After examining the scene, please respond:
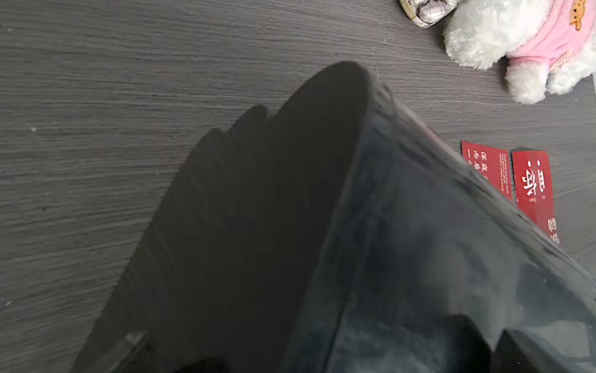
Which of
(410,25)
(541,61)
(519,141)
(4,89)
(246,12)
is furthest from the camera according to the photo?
(519,141)

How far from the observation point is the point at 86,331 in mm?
211

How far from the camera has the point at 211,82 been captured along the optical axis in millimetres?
256

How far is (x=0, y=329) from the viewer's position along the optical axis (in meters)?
0.19

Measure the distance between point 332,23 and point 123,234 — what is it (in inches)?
9.20

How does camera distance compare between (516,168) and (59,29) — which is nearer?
(59,29)

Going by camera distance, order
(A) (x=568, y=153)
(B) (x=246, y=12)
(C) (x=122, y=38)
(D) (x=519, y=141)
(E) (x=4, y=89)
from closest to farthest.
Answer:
1. (E) (x=4, y=89)
2. (C) (x=122, y=38)
3. (B) (x=246, y=12)
4. (D) (x=519, y=141)
5. (A) (x=568, y=153)

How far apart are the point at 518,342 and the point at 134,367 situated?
0.295 ft

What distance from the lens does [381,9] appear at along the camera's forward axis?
0.35 m

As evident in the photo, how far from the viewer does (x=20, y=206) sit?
0.20m

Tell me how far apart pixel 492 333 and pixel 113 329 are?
0.425 feet

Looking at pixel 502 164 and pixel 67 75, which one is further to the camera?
pixel 502 164

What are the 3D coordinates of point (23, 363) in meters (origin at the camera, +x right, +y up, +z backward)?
(-0.136, -0.081, -0.197)

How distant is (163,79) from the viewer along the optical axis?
0.24m

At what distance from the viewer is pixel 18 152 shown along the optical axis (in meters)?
0.20

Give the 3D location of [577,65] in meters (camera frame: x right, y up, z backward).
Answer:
(0.385, 0.155, -0.459)

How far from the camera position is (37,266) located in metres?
0.20

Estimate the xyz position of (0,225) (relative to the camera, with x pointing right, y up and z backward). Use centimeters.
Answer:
(-15.0, -1.7, -19.4)

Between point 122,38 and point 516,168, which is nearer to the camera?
point 122,38

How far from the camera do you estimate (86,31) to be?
8.58 inches

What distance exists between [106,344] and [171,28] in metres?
0.18

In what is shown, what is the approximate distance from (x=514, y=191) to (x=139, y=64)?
0.45 meters

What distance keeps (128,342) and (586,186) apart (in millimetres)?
717
